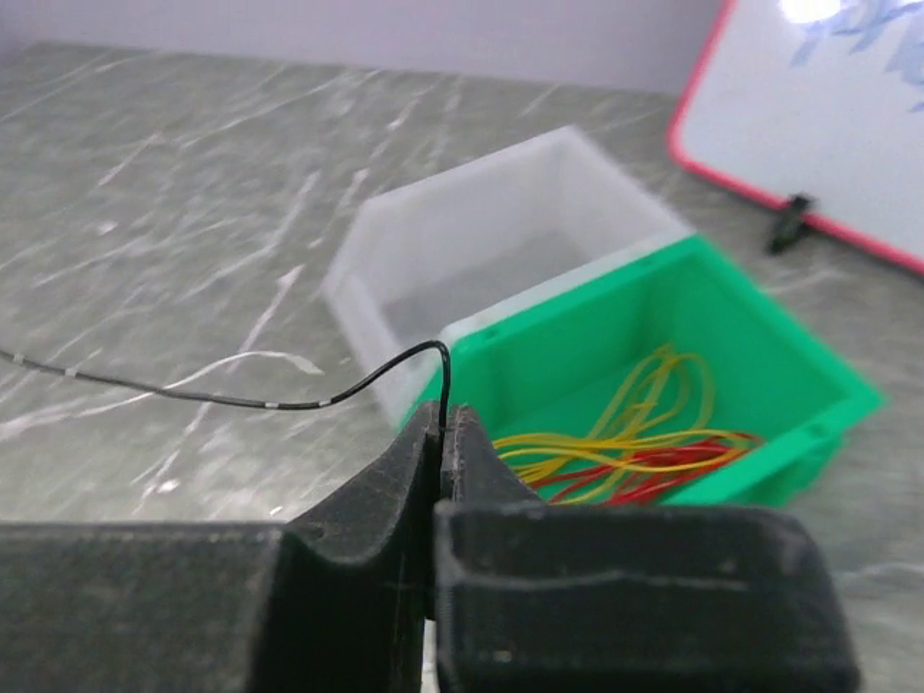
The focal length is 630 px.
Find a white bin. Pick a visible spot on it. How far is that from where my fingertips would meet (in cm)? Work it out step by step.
Where the fingertips would meet: at (449, 422), depth: about 14.9 cm
White bin: at (477, 241), depth: about 41.4 cm
Forward = object depth - fingertip depth = 41.4 - 14.9 = 26.5 cm
Right of the fingertips: about 0.8 cm
Down from the fingertips: about -8.6 cm
Straight-line distance = sqrt(forward^2 + right^2 + down^2) = sqrt(26.5^2 + 0.8^2 + (-8.6)^2) = 27.9 cm
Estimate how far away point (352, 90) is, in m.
0.600
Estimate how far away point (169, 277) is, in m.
0.455
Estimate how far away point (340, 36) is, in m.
0.615
